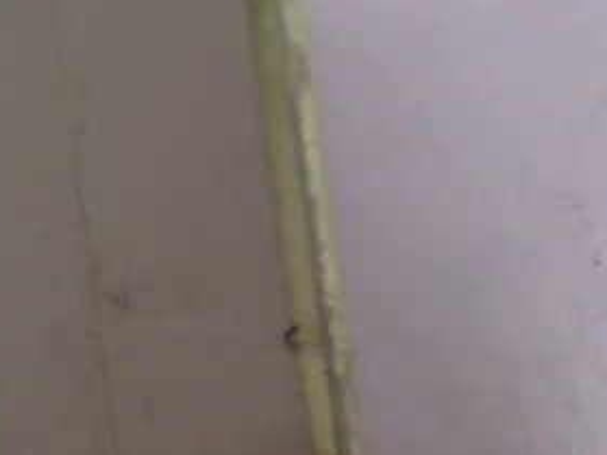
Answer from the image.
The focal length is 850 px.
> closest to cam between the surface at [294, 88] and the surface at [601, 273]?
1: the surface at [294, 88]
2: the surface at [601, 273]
1
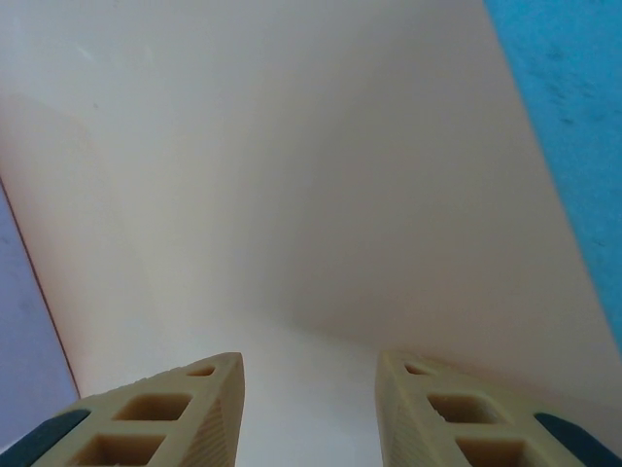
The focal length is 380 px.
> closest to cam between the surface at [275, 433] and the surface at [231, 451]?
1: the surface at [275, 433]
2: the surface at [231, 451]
2
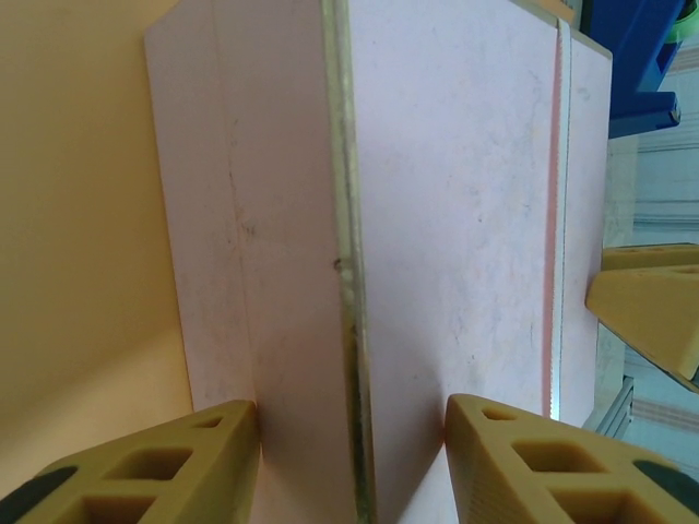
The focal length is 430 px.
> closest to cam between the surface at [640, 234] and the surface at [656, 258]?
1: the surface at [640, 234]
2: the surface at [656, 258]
2
